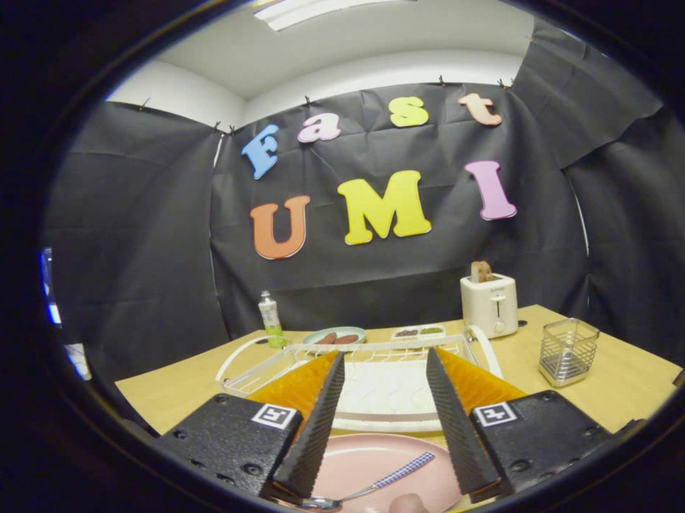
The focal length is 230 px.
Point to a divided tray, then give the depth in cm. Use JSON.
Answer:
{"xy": [419, 331], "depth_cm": 65.2}

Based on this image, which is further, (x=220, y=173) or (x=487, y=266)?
(x=220, y=173)

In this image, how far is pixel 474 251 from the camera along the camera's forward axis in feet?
2.595

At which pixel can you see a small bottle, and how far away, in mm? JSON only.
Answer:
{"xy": [270, 319], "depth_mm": 684}

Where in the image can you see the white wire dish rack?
[364, 371]

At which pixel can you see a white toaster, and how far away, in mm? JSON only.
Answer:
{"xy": [491, 305], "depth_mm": 457}

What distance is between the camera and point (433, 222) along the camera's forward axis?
0.845 metres

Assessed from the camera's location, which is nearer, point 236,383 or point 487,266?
point 236,383

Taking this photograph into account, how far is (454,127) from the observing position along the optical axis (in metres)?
0.836

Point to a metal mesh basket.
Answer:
(568, 350)

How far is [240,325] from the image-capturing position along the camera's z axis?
103.4 cm

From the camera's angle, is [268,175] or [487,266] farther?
[268,175]

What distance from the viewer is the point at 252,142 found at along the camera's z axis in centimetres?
110.3

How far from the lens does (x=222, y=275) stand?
1060mm

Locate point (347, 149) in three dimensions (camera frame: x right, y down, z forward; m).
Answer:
(0.003, -0.562, 0.949)

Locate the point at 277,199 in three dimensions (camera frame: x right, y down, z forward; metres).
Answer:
(-0.310, -0.300, 1.019)

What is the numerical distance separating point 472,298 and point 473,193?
21.90 inches

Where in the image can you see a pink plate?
(379, 466)

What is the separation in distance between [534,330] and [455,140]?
95.8cm

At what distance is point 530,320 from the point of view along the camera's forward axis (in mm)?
475

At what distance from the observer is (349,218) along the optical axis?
92.6 centimetres

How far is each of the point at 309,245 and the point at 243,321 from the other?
564 millimetres

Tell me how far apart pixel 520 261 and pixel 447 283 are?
347 millimetres
